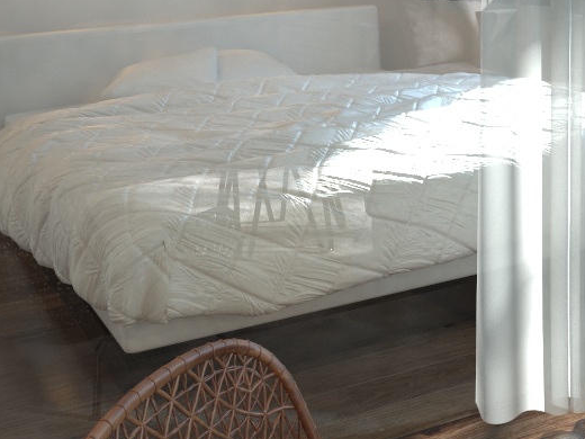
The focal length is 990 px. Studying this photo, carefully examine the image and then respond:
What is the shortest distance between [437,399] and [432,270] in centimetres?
27

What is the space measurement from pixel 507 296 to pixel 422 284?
207 millimetres

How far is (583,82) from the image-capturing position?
1920mm

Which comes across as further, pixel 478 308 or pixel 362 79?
pixel 478 308

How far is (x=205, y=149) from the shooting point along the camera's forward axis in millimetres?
1650

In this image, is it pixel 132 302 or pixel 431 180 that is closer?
pixel 132 302

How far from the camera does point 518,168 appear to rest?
6.25 feet

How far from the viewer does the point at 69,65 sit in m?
1.54

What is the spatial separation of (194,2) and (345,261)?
530 mm

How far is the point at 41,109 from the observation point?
154 centimetres

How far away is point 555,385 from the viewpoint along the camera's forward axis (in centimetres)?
207

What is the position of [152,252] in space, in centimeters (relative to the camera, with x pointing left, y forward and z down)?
(23, 165, 5)

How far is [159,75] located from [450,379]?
0.84 metres

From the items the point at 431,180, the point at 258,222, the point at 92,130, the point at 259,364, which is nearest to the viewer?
the point at 259,364

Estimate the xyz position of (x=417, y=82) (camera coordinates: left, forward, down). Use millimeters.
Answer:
(-225, 1777, -245)

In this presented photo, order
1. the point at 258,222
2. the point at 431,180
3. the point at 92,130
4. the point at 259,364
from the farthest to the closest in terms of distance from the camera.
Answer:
the point at 431,180, the point at 258,222, the point at 92,130, the point at 259,364

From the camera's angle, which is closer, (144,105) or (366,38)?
(144,105)

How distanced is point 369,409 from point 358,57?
2.18 ft

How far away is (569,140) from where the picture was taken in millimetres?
1939

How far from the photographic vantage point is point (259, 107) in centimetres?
167

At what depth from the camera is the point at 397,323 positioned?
188 cm

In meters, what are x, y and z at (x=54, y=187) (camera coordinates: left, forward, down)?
(0.36, 1.57, -0.05)

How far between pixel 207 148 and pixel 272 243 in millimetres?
208
